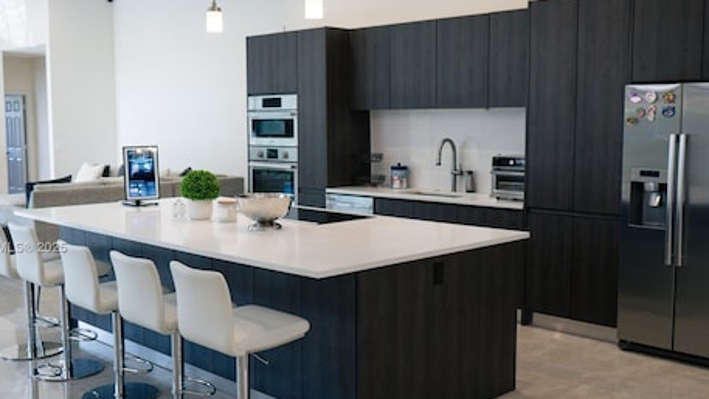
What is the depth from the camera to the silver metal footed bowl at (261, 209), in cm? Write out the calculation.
Edge pixels: (237, 207), (290, 208)
True size across the line of sight ≈ 28.8 cm
Apparent size = sqrt((290 - 237)^2 + (208 - 207)^2) = 53 px
Focal length ≈ 830 px
Depth = focal length * true size / apparent size = 830 * 28.8 / 53 = 451.0 cm
